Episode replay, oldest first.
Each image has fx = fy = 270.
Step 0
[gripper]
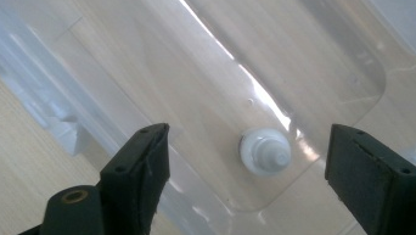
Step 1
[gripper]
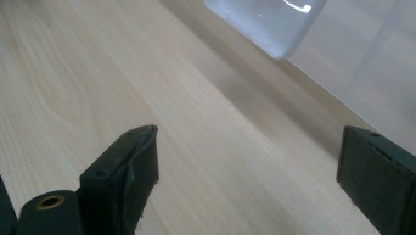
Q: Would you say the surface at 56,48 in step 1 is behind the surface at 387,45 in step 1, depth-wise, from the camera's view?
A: Yes.
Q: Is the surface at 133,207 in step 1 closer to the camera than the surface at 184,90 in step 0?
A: Yes.
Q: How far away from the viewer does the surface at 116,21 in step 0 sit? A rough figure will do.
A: 217mm.
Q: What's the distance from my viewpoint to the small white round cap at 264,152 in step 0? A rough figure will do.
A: 174mm.
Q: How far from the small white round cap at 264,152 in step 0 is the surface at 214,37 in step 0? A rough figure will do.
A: 104mm.
